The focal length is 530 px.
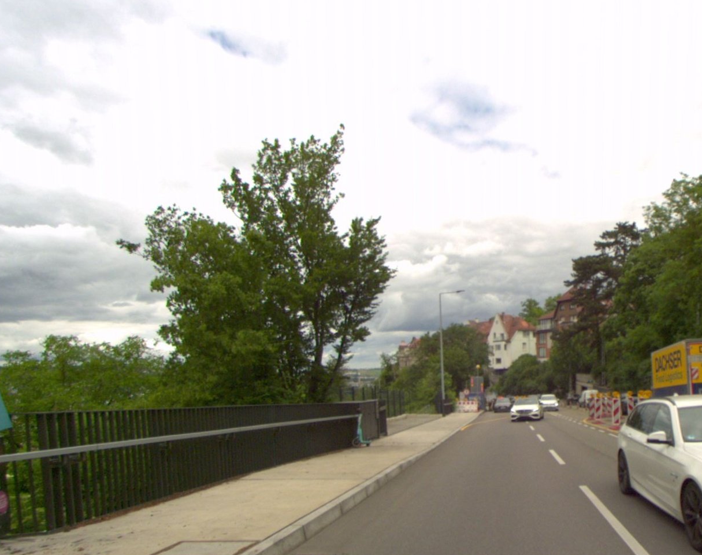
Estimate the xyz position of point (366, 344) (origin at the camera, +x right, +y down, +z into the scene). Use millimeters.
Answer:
(507, 1840, 15371)

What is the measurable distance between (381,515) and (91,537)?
3.38 meters

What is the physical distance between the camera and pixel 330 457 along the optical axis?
565 inches

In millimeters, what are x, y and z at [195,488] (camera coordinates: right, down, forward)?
(-2403, 3366, 8922)

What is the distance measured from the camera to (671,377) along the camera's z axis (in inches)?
780

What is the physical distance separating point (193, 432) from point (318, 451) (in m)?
5.52

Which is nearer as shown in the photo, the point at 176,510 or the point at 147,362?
the point at 176,510

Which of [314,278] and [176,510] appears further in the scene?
[314,278]

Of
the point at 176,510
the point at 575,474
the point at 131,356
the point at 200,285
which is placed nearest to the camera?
the point at 176,510

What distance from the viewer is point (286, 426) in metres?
12.4

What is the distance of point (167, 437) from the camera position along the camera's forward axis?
852 cm

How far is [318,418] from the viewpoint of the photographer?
46.7 ft

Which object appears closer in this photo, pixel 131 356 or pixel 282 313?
pixel 282 313

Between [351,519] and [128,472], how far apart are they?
2.92 metres

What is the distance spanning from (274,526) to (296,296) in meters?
9.07

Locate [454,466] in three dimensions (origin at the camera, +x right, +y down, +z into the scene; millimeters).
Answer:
(2416, 4460, 12111)

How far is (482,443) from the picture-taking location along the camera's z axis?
685 inches

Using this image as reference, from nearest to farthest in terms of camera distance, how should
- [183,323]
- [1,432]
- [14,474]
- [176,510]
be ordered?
[14,474]
[1,432]
[176,510]
[183,323]

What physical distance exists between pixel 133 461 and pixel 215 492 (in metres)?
1.89

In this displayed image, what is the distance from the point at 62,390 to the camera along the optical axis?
93.0 ft

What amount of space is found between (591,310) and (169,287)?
56.8 metres

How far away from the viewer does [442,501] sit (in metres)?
7.96

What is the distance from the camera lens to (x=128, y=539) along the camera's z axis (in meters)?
6.40
